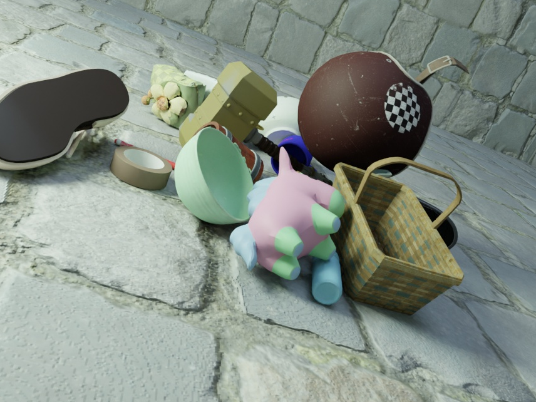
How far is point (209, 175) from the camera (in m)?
0.822
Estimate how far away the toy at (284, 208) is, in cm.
81.7
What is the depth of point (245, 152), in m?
0.927
